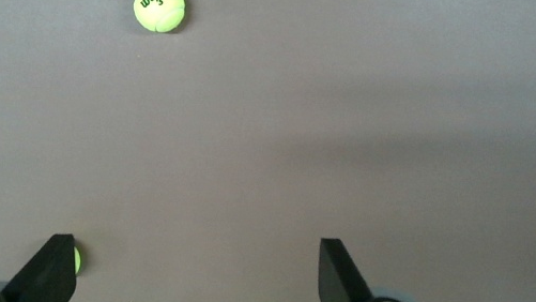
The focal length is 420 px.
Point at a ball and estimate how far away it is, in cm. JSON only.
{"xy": [159, 2], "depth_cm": 53.9}
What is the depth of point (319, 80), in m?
0.612
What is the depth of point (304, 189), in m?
0.638
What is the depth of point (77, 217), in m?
0.652
